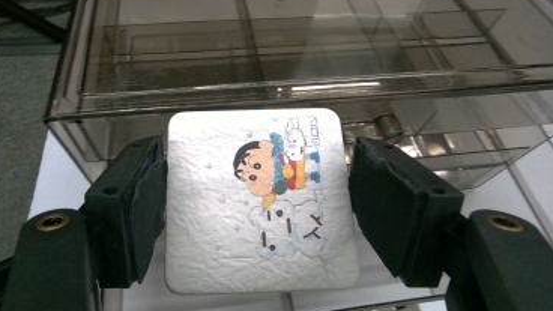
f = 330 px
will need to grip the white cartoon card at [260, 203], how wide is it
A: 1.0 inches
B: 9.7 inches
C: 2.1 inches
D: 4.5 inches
C
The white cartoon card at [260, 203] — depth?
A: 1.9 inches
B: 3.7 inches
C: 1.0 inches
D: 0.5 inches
B
